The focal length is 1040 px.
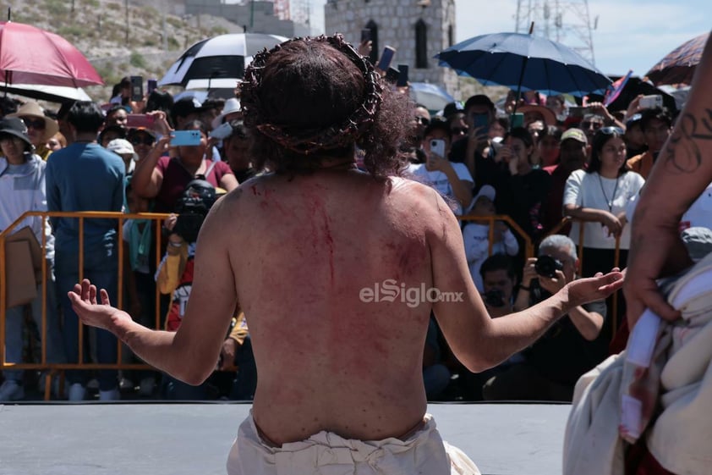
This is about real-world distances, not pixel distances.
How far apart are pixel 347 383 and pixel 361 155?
0.53m

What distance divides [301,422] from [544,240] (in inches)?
149

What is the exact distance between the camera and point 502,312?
6.30m

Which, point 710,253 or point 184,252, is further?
point 184,252

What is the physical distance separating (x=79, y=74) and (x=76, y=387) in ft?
10.4

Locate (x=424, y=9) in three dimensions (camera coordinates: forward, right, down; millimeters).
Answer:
(59406, 3892, -13004)

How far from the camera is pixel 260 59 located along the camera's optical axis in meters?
2.30

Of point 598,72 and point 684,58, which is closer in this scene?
point 598,72

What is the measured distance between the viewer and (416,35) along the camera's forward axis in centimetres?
5991

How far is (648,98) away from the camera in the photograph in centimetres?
792

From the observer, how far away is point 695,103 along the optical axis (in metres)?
1.91

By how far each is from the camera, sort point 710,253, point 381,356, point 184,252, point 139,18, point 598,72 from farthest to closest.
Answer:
point 139,18, point 598,72, point 184,252, point 381,356, point 710,253

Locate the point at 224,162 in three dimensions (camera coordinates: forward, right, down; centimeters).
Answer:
(691, -87, -49)

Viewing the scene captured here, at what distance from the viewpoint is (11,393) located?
666 cm

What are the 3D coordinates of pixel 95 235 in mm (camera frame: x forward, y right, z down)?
(6570, -1649, -11)

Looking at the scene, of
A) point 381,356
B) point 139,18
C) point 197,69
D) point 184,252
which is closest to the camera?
point 381,356

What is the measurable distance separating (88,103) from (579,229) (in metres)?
3.26

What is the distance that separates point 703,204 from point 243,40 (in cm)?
626

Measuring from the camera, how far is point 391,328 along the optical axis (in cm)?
228

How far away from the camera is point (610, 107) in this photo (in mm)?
10711

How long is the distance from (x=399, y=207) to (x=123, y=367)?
15.2 ft

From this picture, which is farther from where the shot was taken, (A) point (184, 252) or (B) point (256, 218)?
(A) point (184, 252)

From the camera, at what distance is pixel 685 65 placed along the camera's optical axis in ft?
32.9
